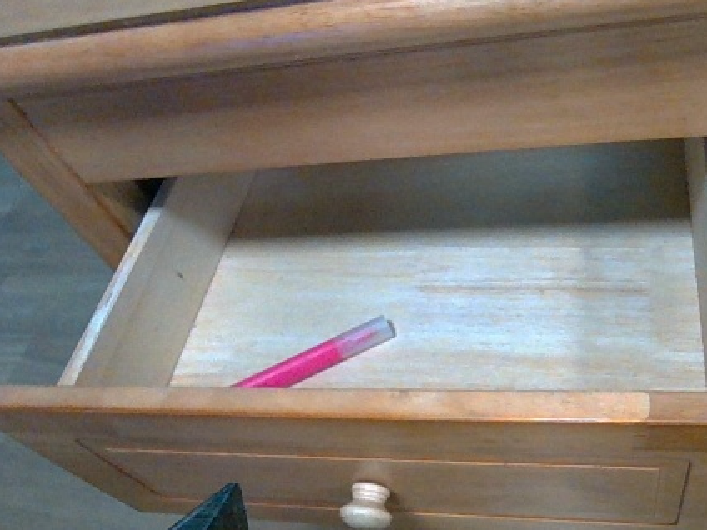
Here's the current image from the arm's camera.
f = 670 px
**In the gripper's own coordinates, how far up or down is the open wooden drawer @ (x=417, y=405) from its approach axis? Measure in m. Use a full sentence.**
The up/down move of the end effector in its own frame that lines it up with the open wooden drawer @ (x=417, y=405) is 0.077 m down.

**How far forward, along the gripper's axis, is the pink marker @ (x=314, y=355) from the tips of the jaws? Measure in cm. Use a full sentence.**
In the gripper's forward direction, the gap from the tips to the pink marker @ (x=314, y=355) measures 27.9 cm.

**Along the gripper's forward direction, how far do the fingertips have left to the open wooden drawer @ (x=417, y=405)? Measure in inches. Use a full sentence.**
Along the tool axis, the open wooden drawer @ (x=417, y=405) sits beyond the tool tip by 5.4 in.

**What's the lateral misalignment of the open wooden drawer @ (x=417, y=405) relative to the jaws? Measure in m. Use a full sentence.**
The horizontal offset in the image from the tool tip to the open wooden drawer @ (x=417, y=405) is 0.021 m to the left.

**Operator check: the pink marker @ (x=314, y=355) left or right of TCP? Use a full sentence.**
With respect to the fingers, the pink marker @ (x=314, y=355) is located on the left.

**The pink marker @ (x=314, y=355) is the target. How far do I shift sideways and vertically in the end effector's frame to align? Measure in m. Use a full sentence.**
In the gripper's frame, pointing the fingers straight at the pink marker @ (x=314, y=355) calls for a shift of 0.094 m to the left and 0.138 m down.

